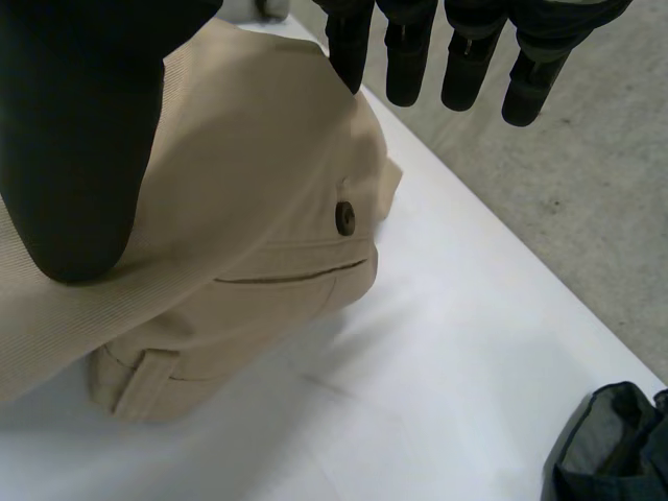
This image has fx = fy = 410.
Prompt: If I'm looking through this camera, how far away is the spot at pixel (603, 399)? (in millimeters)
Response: Approximately 381 millimeters.

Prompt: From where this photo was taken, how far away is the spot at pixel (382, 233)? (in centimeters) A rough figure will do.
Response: 43 centimeters or so.

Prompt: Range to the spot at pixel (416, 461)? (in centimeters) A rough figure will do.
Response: That's 26 centimeters.

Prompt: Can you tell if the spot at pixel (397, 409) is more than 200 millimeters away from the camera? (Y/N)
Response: Y.

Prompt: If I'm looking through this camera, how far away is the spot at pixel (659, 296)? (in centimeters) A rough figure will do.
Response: Depth: 56 centimeters.

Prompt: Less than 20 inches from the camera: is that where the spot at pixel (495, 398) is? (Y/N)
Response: Y.

